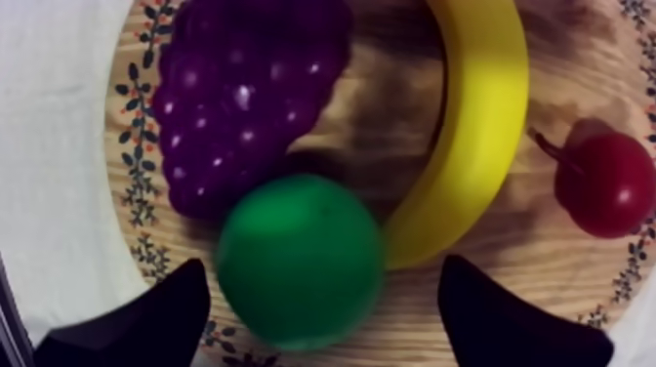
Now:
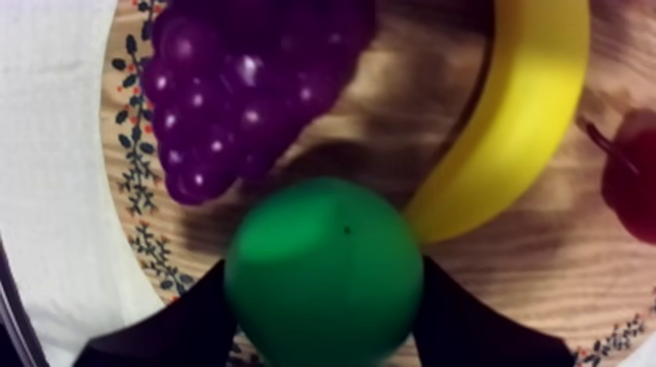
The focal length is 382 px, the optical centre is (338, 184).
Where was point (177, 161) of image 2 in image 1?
[180, 175]
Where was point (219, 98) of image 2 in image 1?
[219, 120]
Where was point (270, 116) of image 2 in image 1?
[262, 135]
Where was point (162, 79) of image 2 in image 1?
[170, 104]
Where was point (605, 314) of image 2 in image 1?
[568, 306]
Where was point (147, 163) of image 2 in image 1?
[149, 179]
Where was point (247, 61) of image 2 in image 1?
[242, 89]
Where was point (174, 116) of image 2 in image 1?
[179, 136]
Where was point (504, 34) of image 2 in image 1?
[457, 61]
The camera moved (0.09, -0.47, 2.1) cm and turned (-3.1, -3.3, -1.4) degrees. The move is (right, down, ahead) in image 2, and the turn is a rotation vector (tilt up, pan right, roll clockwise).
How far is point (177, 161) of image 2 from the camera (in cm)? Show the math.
In image 1: (180, 175)
Lens distortion: too large to triangulate
Estimated depth ≈ 11.7 cm
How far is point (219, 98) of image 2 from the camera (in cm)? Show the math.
In image 1: (219, 120)
Lens distortion: too large to triangulate
Estimated depth ≈ 9.7 cm
